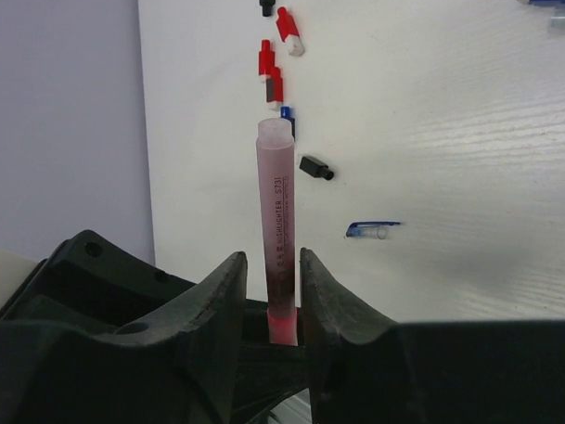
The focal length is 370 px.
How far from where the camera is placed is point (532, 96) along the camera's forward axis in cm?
19.0

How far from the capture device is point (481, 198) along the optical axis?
21.4cm

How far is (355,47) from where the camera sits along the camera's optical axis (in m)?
0.281

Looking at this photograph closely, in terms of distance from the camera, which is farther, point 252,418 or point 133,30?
point 133,30

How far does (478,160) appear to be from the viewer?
214 millimetres

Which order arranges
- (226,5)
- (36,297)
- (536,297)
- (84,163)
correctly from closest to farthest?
(36,297)
(536,297)
(226,5)
(84,163)

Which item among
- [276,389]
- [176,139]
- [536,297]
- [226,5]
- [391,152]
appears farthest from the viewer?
[176,139]

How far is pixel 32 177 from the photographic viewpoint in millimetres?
604

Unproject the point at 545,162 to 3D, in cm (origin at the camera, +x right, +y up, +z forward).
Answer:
(13.7, 2.6, 18.7)

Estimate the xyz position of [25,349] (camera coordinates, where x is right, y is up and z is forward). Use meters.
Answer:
(-0.024, -0.013, 0.034)

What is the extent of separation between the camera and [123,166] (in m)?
0.692

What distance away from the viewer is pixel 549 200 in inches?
7.36

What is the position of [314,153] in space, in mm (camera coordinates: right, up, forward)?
(28, 52, 327)

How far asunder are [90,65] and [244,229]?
466 millimetres

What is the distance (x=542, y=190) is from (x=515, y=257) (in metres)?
0.039

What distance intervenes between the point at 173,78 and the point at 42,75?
0.238 meters

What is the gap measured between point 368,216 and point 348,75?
11.3cm

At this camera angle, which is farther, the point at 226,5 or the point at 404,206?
the point at 226,5

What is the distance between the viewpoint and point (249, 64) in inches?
15.75

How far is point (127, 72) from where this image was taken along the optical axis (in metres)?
0.690

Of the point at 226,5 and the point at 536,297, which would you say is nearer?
the point at 536,297

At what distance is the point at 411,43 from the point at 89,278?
237 mm

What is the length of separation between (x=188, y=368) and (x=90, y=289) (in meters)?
0.102
